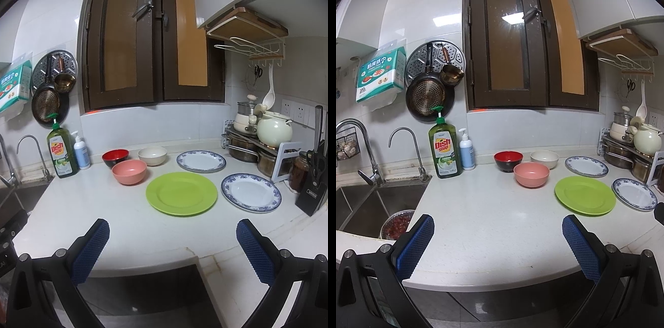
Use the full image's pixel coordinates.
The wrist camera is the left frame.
Q: How distant is the jar at (299,172) from the pot rack at (259,144)? A rough figure will do. Tell me briefly.
A: Roughly 20 cm in a straight line.
Q: How distant is the point at (142,113) from the green plate at (181,193)? A rough figure will do. Tell me briefly.
A: Roughly 42 cm in a straight line.
Q: How distant is the point at (151,151) from the point at (287,235)? A rough figure will do. Tell me briefly.
A: Roughly 64 cm in a straight line.
Q: How distant is the point at (115,221) from the point at (154,131)? A rough figure will do. Tell me briefly.
A: Roughly 48 cm in a straight line.
Q: How distant is the point at (136,269) from the point at (116,293)? A rough figure will do. Tell me briefly.
A: Roughly 8 cm in a straight line.
Q: Depth reading at the pot rack at (259,144)? A rough figure will do. Tell me briefly.
A: Around 53 cm.
Q: Does the green plate at (181,193) appear deeper in the image than the point at (115,221)?
A: Yes.
